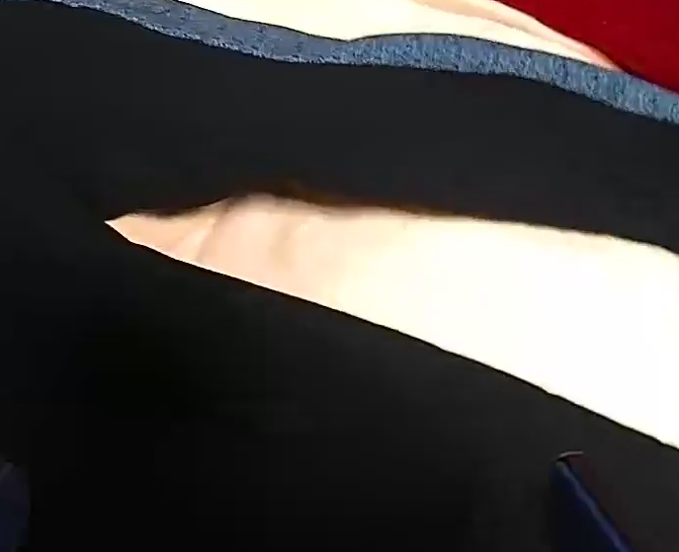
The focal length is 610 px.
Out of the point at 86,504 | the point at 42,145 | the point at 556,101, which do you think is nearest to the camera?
the point at 86,504

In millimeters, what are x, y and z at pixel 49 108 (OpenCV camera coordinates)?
(-131, -78, 249)

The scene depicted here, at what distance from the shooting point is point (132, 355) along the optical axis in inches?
7.18

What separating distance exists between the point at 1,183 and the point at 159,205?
0.067 m

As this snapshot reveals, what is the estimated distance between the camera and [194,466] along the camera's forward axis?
0.166m

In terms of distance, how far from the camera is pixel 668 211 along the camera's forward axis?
29.4cm

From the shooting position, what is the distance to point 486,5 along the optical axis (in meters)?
0.393

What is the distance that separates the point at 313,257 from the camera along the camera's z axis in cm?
24.8

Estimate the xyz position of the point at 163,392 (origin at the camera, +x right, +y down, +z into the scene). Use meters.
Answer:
(-0.053, 0.036, 0.177)

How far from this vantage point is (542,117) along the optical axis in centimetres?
30.9

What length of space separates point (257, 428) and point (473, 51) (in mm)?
264

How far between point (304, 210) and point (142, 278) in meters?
0.086

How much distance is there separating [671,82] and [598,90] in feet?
0.360

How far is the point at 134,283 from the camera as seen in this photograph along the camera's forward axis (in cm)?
19.7

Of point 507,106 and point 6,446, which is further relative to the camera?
point 507,106

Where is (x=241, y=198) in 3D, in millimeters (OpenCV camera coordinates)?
(-42, -33, 258)

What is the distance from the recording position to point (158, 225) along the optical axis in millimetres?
240

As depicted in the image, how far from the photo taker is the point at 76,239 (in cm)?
20.5

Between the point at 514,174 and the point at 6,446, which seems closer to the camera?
the point at 6,446

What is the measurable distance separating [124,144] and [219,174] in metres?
0.044

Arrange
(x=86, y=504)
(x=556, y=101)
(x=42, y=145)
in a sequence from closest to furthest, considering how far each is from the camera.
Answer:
(x=86, y=504), (x=42, y=145), (x=556, y=101)

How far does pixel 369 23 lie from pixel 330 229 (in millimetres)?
179

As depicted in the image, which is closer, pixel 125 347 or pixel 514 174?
pixel 125 347
